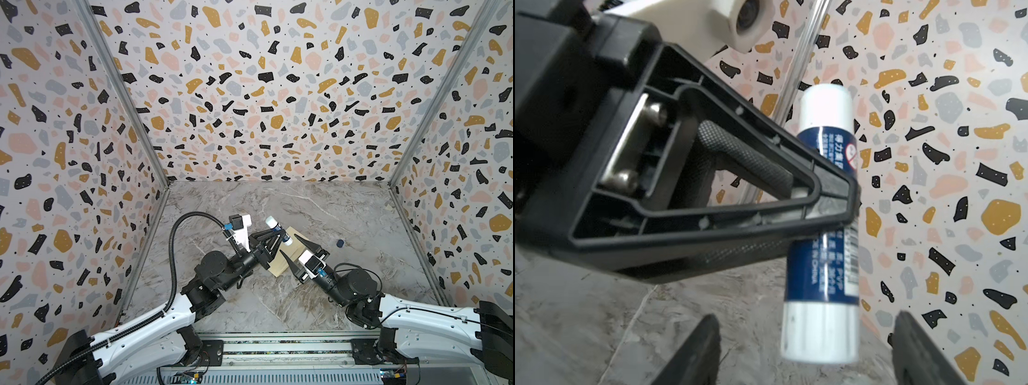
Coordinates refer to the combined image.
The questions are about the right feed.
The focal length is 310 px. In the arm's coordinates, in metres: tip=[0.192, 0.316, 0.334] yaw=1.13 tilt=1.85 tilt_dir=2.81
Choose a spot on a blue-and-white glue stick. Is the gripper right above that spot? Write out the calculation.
Blue-and-white glue stick: pixel (824, 261)
Going straight down, the gripper lands at: (804, 328)
Offset right in the image ≈ 0.000 m
Offset up in the image ≈ 0.005 m
Image right, in the arm's axes = (cos(yaw), sin(yaw)) = (cos(1.13), sin(1.13)) = (0.427, 0.904)
Image up, in the arm's axes = (-sin(yaw), cos(yaw)) = (-0.904, 0.427)
Move = offset right * image right + offset up * image up = 0.000 * (0.427, 0.904) + 0.005 * (-0.904, 0.427) = (-0.005, 0.002) m
Goal = tip + move = (0.192, 0.316) + (-0.005, 0.002) = (0.187, 0.318) m
Distance to move = sqrt((-0.005)^2 + 0.002^2) = 0.005 m
Lined up (within 0.02 m)? 0.005 < 0.02, so yes
